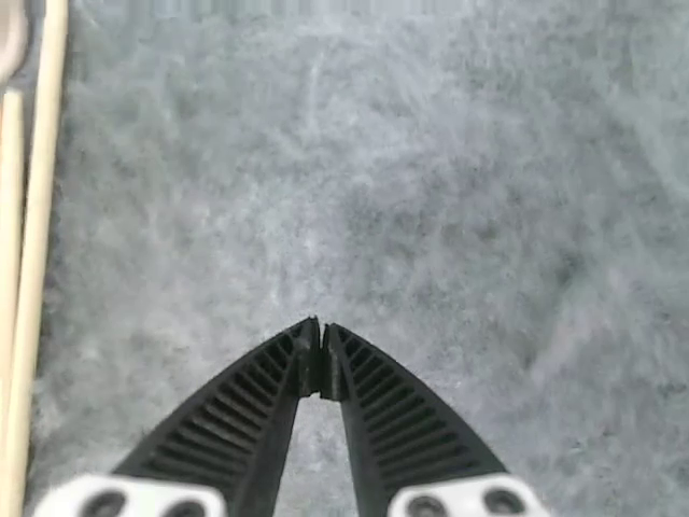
Quick check: how far is the spot at pixel (444,387) from the spot at pixel (404,349) in mm?
15 mm
depth of the spot at pixel (401,65)
Answer in mm.
133 mm
Depth ordering question: the spot at pixel (289,373) in front of the spot at pixel (406,316) relative to the camera? Yes or no?
Yes
From this vantage point, how far off is the spot at pixel (444,387) in mm?
137 mm
